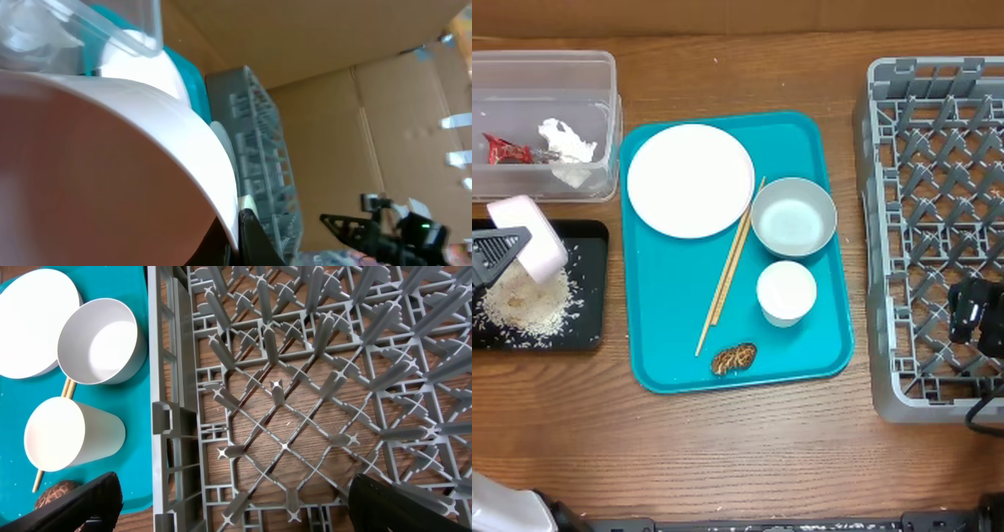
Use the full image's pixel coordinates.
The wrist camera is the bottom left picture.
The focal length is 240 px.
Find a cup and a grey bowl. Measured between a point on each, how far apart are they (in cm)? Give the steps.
Cup: at (66, 436), depth ≈ 24.9 cm
Grey bowl: at (99, 340), depth ≈ 35.3 cm
Difference across the image ≈ 12.8 cm
Depth difference = 35.3 − 24.9 = 10.4 cm
Straight-line distance = √(difference across the image² + depth difference²) = √(12.8² + 10.4²) = 16.5 cm
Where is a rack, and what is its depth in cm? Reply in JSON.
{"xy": [295, 399], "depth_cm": 28.1}
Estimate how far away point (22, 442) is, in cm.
36.4
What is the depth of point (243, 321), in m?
0.312
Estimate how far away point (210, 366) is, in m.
0.314
